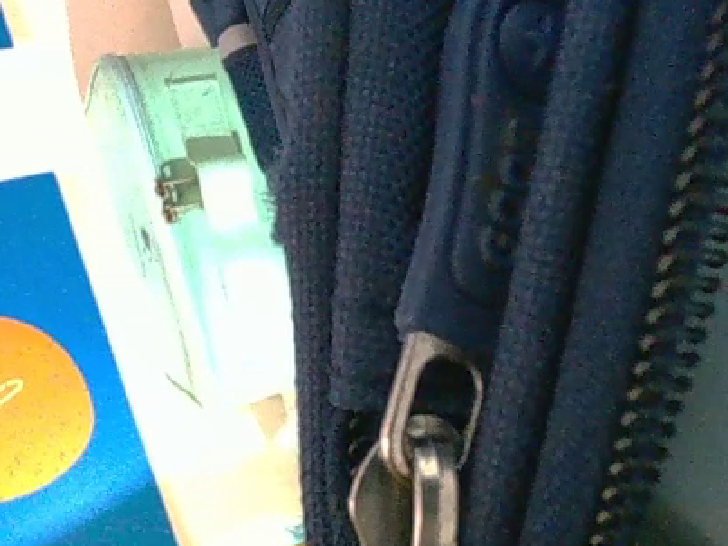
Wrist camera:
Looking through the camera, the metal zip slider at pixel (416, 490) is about 5.4 centimetres away.
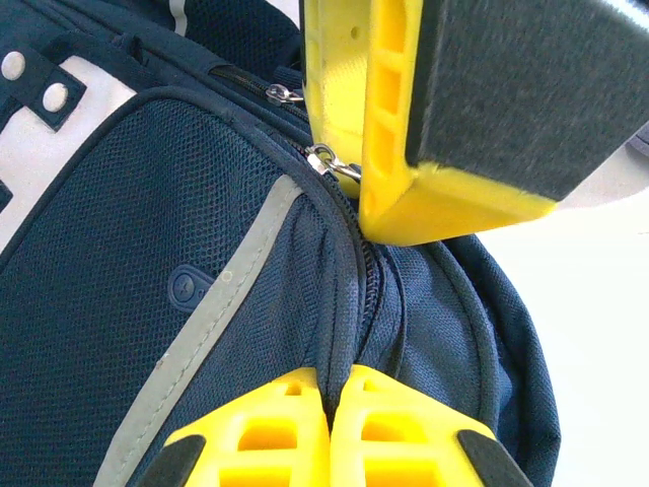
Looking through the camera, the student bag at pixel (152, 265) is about 11.9 centimetres away.
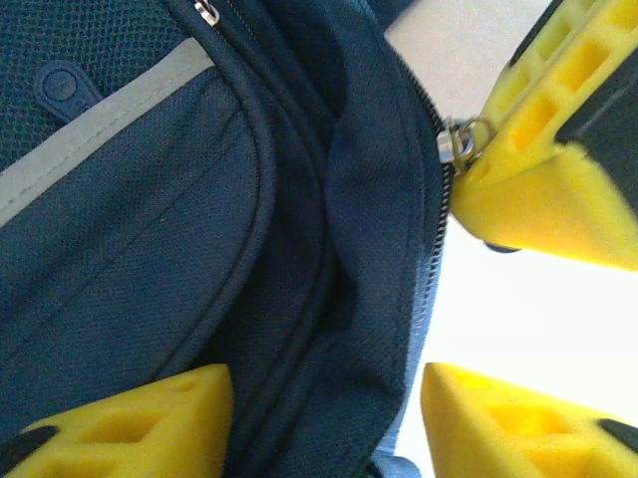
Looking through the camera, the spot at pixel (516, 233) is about 8.7 centimetres away.
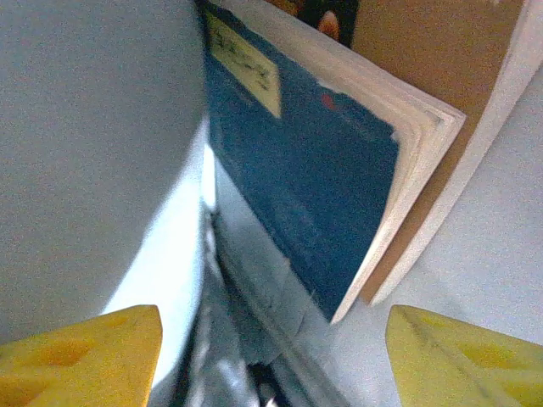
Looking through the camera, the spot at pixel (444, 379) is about 6.5 centimetres away.
